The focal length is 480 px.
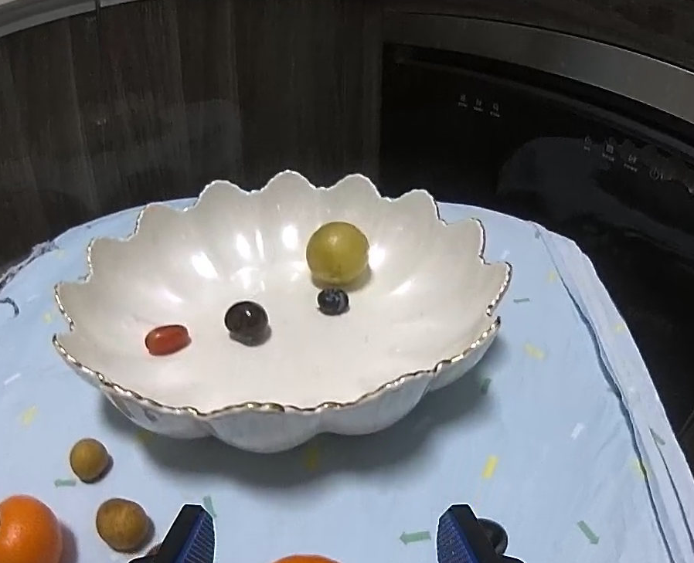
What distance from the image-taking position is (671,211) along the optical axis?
15.47 inches

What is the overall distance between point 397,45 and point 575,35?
29.8 cm

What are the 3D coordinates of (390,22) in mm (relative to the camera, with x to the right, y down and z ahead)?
(69, -401, 650)

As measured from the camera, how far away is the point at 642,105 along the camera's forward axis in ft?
1.266

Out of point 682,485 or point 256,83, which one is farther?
point 256,83

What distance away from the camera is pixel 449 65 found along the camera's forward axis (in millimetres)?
592

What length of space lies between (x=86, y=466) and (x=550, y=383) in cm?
28.7

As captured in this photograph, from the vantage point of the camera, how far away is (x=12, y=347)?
0.316m

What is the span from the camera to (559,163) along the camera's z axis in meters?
0.500

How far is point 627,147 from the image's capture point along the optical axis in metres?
0.417

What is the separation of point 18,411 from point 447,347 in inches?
11.35

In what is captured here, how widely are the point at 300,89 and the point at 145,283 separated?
46.6cm

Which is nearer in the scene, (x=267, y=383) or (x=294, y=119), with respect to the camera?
(x=267, y=383)

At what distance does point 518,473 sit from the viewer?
0.746 feet

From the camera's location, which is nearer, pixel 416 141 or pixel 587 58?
pixel 587 58

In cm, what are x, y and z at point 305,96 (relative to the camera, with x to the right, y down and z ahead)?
(-6.0, -29.3, 70.5)

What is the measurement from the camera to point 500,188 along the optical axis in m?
0.592
